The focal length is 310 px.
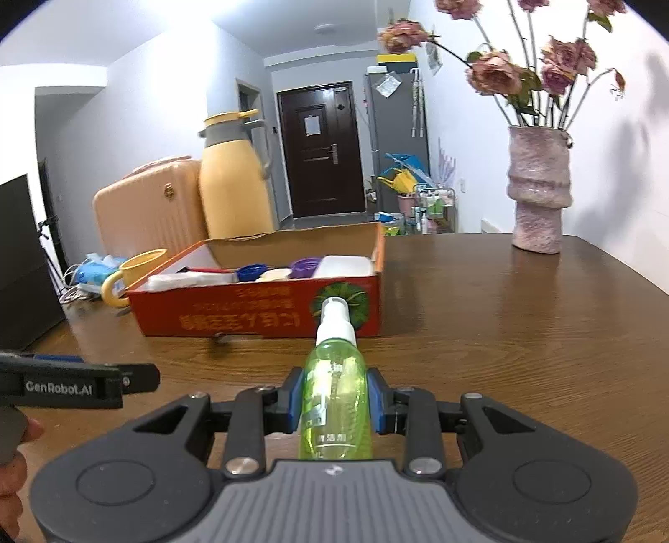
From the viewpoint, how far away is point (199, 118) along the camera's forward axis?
2.309 meters

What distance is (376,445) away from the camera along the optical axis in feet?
0.634

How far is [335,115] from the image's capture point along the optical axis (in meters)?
4.006

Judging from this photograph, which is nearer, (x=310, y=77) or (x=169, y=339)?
(x=169, y=339)

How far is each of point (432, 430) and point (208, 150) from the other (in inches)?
24.77

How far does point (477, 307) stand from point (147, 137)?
3.351m

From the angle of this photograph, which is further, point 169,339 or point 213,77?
point 213,77

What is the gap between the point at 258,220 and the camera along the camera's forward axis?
0.592 meters

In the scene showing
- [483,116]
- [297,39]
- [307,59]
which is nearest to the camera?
[483,116]

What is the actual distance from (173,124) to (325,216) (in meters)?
2.736

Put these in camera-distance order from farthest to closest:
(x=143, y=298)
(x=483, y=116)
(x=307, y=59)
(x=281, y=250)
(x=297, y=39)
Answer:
(x=307, y=59)
(x=297, y=39)
(x=483, y=116)
(x=281, y=250)
(x=143, y=298)

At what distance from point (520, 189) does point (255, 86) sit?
13.579ft

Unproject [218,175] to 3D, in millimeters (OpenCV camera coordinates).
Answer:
(-223, -243, 532)

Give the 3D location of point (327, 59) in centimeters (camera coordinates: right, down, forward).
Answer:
(-12.5, -358.4, 358.2)

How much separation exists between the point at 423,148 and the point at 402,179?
531 mm

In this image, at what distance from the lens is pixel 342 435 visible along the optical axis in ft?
0.341

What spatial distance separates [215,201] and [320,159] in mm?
4239

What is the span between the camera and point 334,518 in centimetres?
4.3

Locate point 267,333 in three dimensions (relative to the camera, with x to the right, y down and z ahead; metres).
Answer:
(-0.075, 0.035, 0.336)

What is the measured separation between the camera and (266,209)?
0.604 meters

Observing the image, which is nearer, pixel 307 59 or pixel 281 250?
pixel 281 250

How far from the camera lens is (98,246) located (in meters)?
3.004

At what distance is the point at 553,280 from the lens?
15.38 inches
